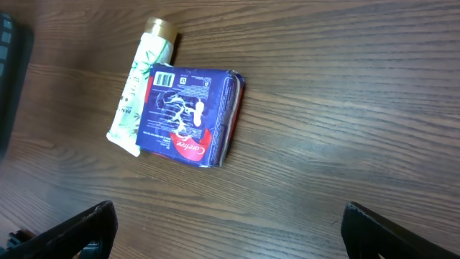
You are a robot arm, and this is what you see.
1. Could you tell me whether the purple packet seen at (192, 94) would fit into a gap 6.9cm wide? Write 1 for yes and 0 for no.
0
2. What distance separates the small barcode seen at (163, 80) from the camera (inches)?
12.2in
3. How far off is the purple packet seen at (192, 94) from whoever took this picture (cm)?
29.0cm
